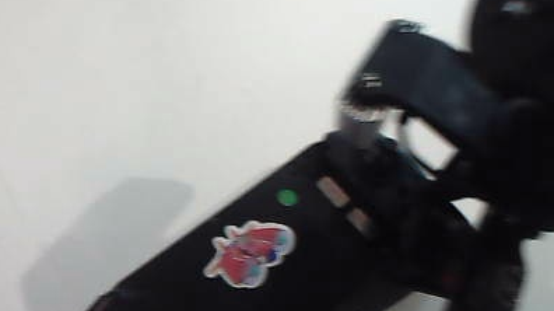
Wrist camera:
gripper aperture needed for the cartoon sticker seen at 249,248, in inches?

roughly 1.5 inches

